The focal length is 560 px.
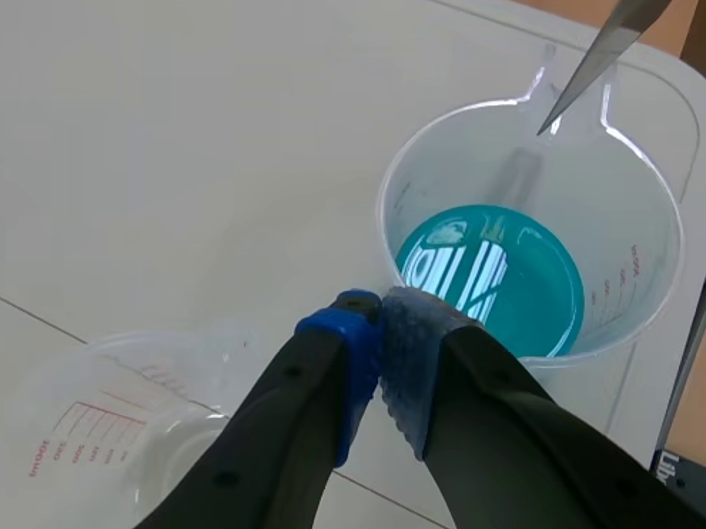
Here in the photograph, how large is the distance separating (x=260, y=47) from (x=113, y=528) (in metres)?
0.257

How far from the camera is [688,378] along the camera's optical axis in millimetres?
463

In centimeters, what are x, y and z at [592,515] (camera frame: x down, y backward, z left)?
(2.8, -6.2, -2.7)

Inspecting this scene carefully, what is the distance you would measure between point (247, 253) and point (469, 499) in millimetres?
198

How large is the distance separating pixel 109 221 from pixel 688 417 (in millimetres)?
448

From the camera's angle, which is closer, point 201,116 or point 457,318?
point 457,318

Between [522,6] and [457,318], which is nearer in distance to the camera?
[457,318]

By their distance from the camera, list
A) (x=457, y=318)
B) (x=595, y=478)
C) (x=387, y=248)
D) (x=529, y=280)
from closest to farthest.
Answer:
1. (x=595, y=478)
2. (x=457, y=318)
3. (x=387, y=248)
4. (x=529, y=280)

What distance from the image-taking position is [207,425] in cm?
23.7

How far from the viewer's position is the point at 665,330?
253 mm

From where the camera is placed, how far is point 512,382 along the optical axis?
0.089 m

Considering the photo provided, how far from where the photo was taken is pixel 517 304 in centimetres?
23.7

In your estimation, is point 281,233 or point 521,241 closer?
point 521,241

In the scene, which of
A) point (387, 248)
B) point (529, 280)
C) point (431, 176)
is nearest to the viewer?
point (387, 248)

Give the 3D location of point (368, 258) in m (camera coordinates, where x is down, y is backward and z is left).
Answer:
(-0.002, -0.269, -0.007)

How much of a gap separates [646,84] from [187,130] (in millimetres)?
245

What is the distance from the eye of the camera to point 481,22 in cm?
32.7

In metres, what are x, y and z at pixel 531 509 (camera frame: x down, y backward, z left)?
(0.033, -0.074, -0.024)

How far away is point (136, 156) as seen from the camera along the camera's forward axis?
11.54 inches

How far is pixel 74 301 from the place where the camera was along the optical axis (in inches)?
10.29

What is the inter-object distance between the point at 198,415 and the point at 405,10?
25.1cm

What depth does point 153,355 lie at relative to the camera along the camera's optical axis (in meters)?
0.167

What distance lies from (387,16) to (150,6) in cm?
14.0
